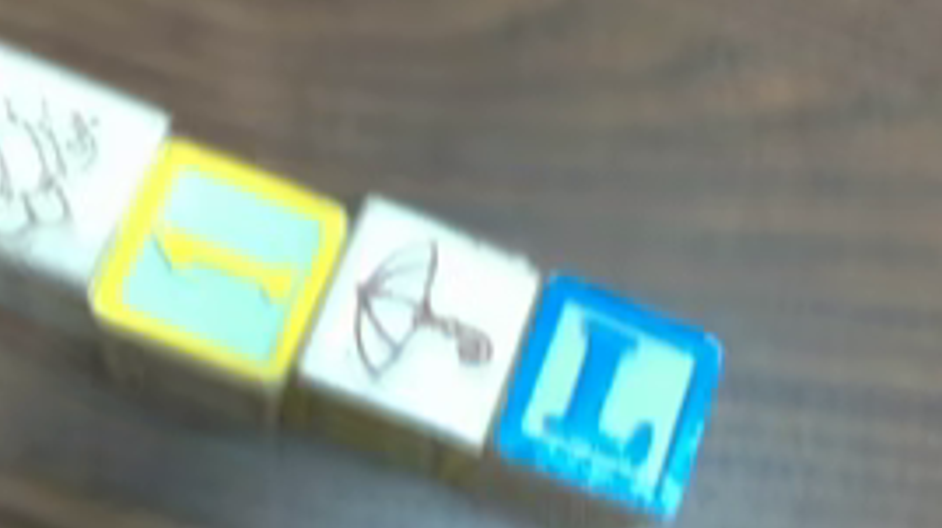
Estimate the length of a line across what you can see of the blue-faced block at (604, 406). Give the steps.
True size ≈ 2.9 cm
Edges: (512, 376), (698, 438)
Size in the image = √((698 − 512)² + (438 − 376)²) = 196 px
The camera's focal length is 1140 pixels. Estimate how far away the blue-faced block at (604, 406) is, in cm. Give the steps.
Distance = focal length × true size ÷ size in the image = 1140 × 2.9 ÷ 196 = 16.9 cm
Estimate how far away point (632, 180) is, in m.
0.216
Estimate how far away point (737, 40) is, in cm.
23.1
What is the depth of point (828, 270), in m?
0.220
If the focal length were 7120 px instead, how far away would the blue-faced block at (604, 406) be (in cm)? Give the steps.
Distance = focal length × true size ÷ size in the image = 7120 × 2.9 ÷ 196 = 105.3 cm
